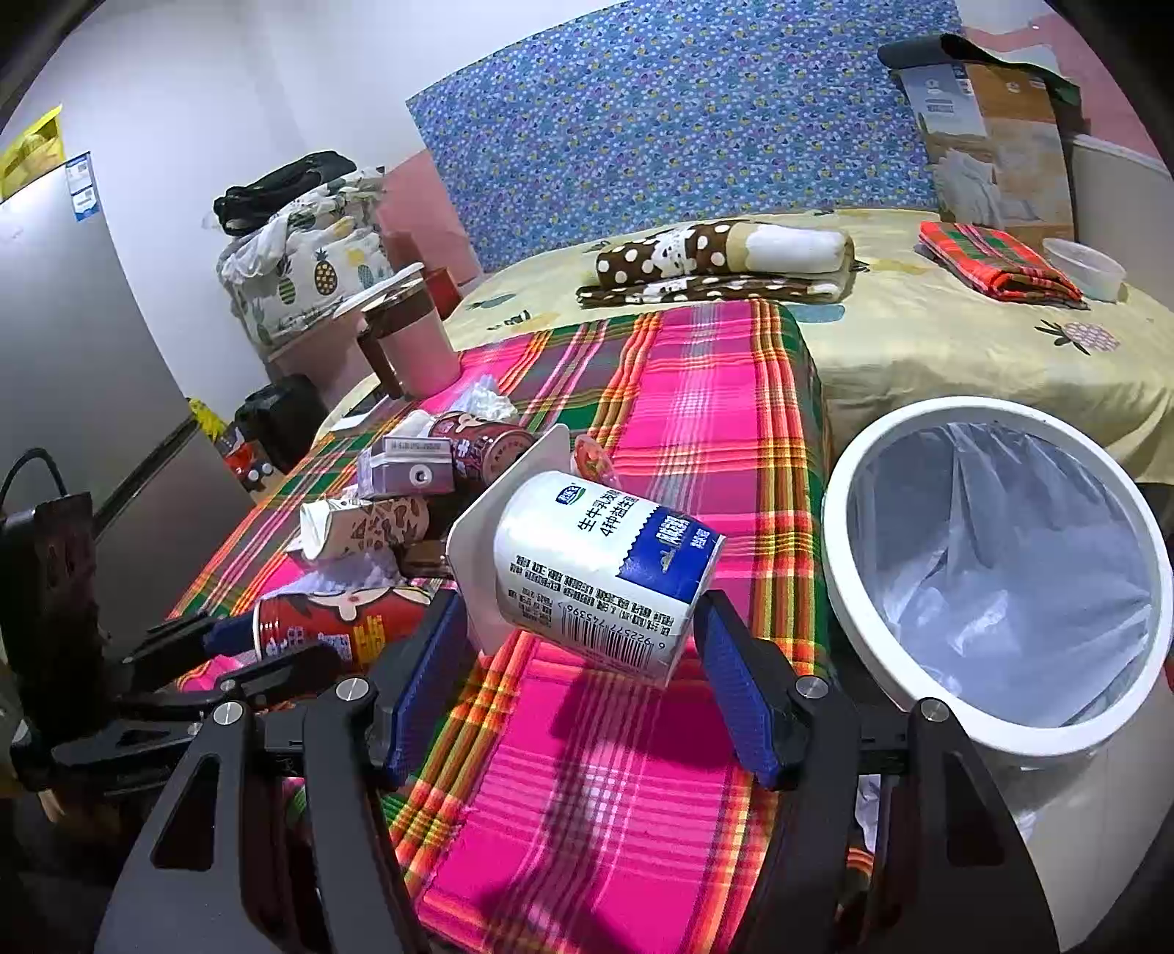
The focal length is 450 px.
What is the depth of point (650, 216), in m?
1.250
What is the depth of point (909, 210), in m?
0.876
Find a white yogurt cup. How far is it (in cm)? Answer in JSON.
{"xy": [602, 565], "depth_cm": 11.0}
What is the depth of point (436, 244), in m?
1.522
